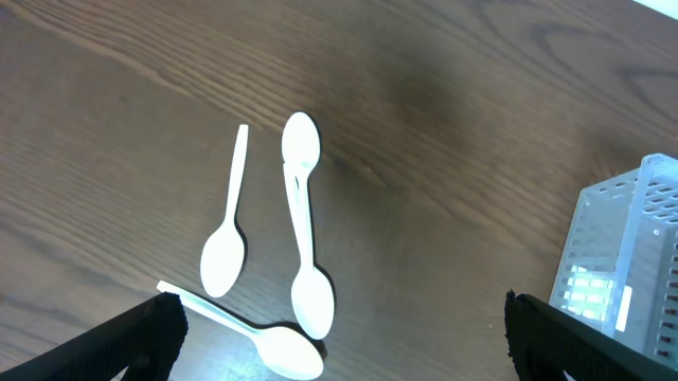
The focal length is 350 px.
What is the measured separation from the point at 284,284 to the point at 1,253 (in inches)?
10.28

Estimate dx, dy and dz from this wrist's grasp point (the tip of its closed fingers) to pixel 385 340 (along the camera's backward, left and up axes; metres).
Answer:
(-0.227, -0.042, -0.106)

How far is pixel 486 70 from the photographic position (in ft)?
1.272

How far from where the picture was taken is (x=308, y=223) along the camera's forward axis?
33.7cm

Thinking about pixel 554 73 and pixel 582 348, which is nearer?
pixel 582 348

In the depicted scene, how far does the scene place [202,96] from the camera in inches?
14.08

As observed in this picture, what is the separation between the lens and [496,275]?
34.2cm

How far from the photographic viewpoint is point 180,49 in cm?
36.7

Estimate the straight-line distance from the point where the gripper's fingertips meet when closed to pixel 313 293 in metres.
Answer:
0.236

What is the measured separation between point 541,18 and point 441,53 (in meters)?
0.137

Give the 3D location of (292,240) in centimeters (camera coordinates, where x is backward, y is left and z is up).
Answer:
(-33.5, 4.7, -4.8)

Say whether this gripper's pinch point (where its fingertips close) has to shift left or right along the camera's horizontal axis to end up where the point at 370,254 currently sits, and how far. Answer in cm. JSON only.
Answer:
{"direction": "right", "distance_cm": 2.9}

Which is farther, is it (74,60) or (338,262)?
(74,60)

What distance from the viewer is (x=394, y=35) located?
15.29 inches

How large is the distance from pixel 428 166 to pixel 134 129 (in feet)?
0.995

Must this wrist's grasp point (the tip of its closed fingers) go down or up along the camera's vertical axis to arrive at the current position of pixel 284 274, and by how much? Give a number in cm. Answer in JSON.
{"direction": "down", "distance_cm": 4.6}

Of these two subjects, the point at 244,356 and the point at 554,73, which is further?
the point at 554,73

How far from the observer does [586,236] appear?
32.7 centimetres

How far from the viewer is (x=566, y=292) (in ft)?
1.069

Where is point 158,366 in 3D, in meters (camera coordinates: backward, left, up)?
(-0.084, 0.045, -0.043)

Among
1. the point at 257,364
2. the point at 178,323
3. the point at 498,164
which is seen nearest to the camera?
the point at 178,323

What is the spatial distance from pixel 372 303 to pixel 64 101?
1.216 ft

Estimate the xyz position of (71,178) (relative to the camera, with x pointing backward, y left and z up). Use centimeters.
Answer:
(-33.2, 26.3, 1.3)

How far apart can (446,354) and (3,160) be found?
46.5 centimetres

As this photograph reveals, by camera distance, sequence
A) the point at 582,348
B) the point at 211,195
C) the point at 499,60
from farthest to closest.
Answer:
the point at 499,60, the point at 211,195, the point at 582,348

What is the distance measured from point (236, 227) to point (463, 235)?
0.226 metres

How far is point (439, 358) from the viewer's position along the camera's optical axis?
323 mm
